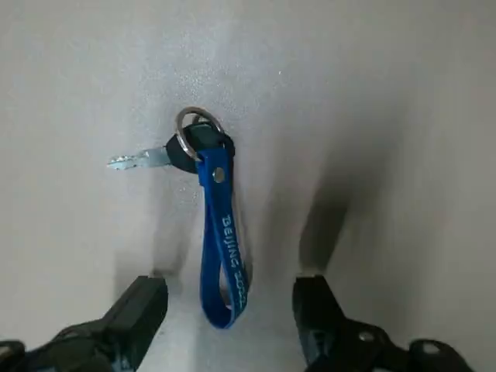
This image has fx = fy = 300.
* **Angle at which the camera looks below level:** 82 degrees
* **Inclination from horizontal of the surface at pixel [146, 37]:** 0 degrees
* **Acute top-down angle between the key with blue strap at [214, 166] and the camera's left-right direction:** 83 degrees
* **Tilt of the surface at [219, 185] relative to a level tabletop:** 39 degrees
